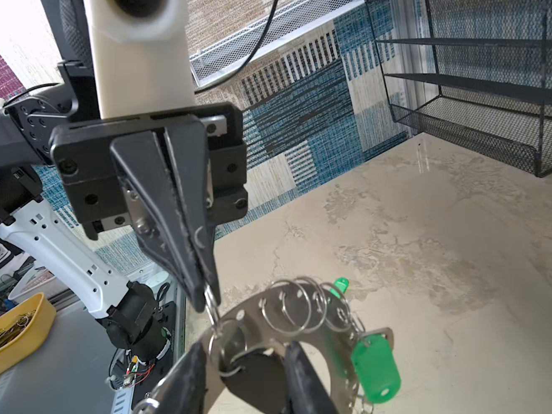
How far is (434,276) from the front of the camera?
0.458m

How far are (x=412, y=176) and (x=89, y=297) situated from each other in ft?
2.189

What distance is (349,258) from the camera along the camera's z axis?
1.785ft

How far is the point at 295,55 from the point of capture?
66.9 centimetres

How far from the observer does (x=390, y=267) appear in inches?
19.64

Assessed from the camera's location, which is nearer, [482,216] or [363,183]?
[482,216]

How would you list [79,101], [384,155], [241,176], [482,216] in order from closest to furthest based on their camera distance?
[241,176] < [79,101] < [482,216] < [384,155]

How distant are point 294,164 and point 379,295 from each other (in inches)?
16.58

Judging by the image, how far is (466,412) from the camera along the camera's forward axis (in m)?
0.329

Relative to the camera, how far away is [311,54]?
678 mm

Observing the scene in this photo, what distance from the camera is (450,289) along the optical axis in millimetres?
435

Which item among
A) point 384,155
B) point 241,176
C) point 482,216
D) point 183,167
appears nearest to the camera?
point 183,167

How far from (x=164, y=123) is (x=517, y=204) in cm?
58.0

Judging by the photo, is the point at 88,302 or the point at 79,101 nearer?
the point at 79,101

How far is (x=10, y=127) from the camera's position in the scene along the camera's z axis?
0.764 feet

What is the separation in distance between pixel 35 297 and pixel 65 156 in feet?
2.925

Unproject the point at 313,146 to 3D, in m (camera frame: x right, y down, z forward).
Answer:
(0.098, -0.155, 0.785)

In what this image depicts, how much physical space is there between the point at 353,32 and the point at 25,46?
71.4 cm

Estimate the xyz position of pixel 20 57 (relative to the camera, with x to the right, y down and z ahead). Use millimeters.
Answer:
(-529, -290, 522)

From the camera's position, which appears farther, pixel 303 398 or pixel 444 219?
pixel 444 219

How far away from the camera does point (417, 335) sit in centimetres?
40.2

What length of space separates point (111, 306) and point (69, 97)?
0.348m

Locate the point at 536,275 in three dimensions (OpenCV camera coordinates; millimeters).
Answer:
(337, 83, 410)
